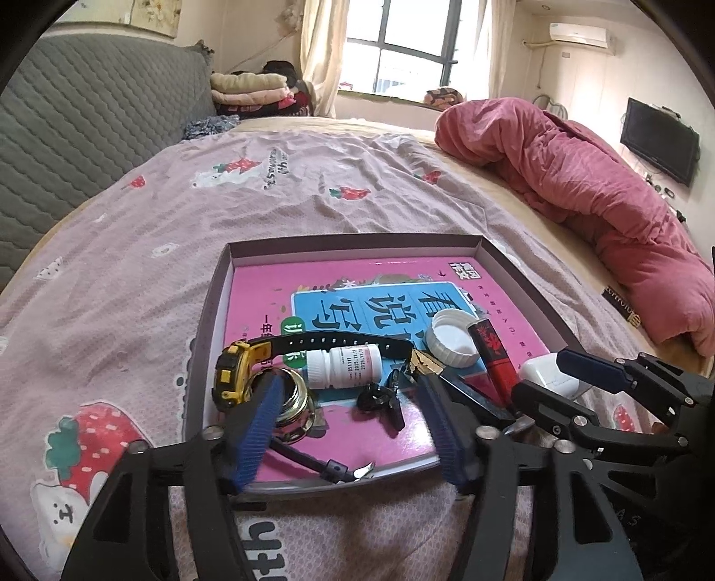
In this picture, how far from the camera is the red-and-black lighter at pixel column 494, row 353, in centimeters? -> The camera sees the red-and-black lighter at pixel column 494, row 353 at a depth of 18.0 cm.
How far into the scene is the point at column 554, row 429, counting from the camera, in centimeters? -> The range from the camera to the point at column 554, row 429 is 9.9 cm.
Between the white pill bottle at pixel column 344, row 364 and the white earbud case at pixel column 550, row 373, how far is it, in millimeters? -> distance from the white earbud case at pixel column 550, row 373 to the white pill bottle at pixel column 344, row 364 is roughly 161 mm
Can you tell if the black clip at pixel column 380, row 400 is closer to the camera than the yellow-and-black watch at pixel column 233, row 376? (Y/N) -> N
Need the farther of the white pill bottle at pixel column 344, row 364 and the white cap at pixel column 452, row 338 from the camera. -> Out of the white pill bottle at pixel column 344, row 364 and the white cap at pixel column 452, row 338, the one further from the camera is the white cap.
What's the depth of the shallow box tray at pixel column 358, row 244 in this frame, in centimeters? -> The shallow box tray at pixel column 358, row 244 appears at a camera distance of 28.9 cm.
